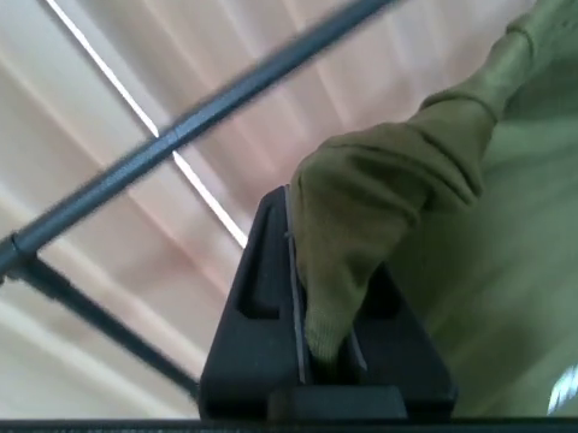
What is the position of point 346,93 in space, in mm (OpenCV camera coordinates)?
(89, -195, 620)

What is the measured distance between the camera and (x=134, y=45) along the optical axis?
19.27 inches

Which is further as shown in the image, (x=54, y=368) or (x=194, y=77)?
(x=54, y=368)

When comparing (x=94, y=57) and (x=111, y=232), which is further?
(x=111, y=232)

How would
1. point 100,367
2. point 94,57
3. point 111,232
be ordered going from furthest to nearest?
point 100,367
point 111,232
point 94,57

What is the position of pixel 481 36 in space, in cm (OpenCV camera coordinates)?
(30.5, -28.7, 63.0)

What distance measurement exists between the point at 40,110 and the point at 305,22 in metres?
0.379

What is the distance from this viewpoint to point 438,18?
0.594 metres

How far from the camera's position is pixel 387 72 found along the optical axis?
2.033 feet

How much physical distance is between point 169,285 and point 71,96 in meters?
0.363

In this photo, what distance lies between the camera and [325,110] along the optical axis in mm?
625

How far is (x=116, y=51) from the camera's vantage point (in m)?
0.484

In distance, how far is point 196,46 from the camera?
0.519 meters

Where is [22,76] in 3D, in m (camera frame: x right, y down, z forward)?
(-0.336, -0.177, 0.471)

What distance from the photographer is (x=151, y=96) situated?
20.70 inches

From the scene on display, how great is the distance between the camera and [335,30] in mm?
264

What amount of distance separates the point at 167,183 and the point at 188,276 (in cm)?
20.3

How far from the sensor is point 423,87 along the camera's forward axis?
658 millimetres

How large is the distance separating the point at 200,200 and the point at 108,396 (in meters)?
0.548

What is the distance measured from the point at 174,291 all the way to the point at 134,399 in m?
0.346

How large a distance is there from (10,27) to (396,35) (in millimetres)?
512

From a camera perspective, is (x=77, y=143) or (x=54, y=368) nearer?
(x=77, y=143)

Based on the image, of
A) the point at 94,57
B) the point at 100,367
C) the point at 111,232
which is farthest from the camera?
the point at 100,367
